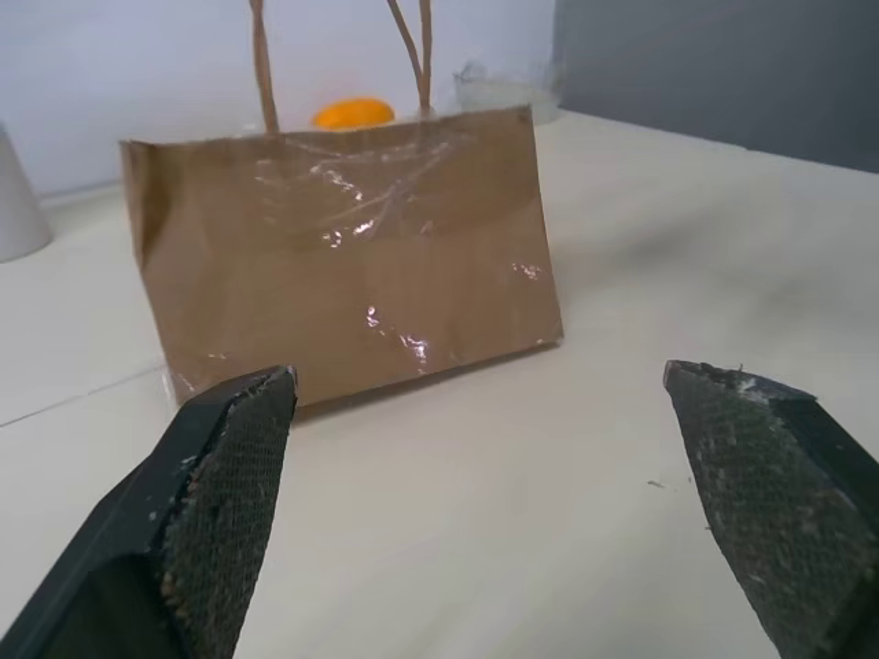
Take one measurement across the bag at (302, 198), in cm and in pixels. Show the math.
True size ≈ 20.5 cm
Opposite edges: (132, 224), (535, 165)
Apparent size = √((535 - 132)² + (224 - 165)²) = 407 px
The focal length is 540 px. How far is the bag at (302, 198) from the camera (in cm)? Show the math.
Distance = focal length · true size / apparent size = 540 · 20.5 / 407 = 27.2 cm
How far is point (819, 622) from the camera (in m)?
0.063
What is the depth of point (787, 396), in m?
0.075
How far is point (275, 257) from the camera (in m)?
0.256
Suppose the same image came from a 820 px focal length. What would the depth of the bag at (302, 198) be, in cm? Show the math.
Distance = focal length · true size / apparent size = 820 · 20.5 / 407 = 41.3 cm
